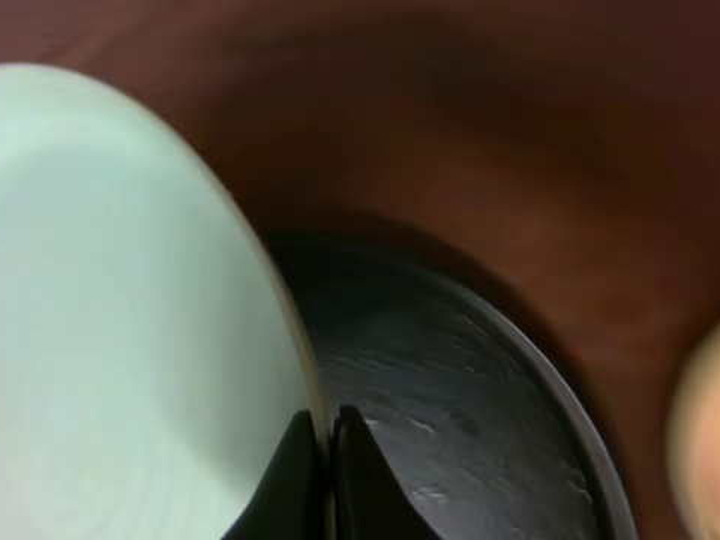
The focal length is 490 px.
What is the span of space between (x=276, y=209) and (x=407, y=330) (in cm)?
11.1

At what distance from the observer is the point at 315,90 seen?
12.26 inches

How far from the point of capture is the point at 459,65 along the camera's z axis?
0.300 meters

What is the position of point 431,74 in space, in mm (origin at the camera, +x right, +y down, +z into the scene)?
(43, -120, 302)

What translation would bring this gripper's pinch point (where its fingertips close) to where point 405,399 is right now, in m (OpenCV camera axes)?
(0.035, 0.039, 0.185)

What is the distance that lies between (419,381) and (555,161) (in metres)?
0.147

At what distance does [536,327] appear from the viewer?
0.914ft

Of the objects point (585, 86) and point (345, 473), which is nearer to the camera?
point (345, 473)

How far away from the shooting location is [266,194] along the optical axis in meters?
0.309

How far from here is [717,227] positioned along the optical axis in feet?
0.894

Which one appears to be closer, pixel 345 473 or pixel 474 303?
pixel 345 473

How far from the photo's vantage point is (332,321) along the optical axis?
0.288 meters

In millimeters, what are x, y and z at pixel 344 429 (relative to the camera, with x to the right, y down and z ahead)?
(-3, 27, 82)

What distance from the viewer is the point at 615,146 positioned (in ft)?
0.932

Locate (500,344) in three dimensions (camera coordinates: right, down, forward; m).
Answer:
(0.076, 0.040, 0.273)

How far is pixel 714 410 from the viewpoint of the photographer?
0.854 ft

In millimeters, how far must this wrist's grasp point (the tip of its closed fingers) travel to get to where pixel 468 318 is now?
194

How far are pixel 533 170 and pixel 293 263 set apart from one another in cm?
14.8

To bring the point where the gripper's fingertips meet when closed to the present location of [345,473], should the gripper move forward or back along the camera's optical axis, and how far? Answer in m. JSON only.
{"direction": "back", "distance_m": 0.026}

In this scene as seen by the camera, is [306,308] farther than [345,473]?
Yes

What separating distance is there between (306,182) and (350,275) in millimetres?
69

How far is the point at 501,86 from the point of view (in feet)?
0.971

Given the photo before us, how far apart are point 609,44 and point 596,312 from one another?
0.504 feet

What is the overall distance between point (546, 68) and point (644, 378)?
18.1 cm

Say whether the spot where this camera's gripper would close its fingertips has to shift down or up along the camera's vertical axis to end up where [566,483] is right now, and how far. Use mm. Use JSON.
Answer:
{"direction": "down", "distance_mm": 77}
